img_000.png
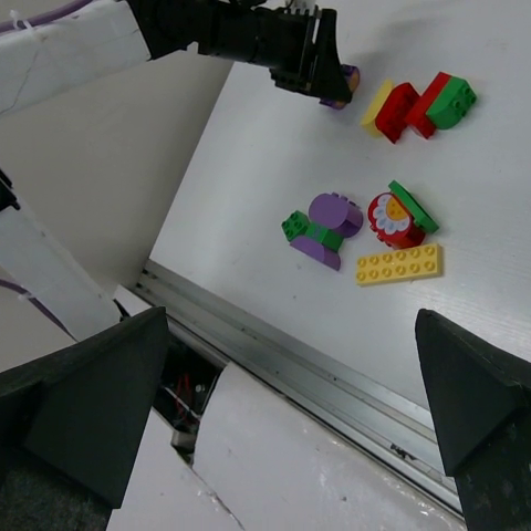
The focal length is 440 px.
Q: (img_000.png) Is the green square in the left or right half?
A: right
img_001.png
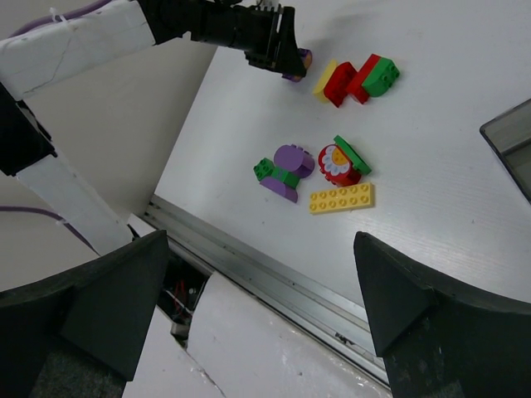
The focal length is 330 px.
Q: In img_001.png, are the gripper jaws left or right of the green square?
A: left
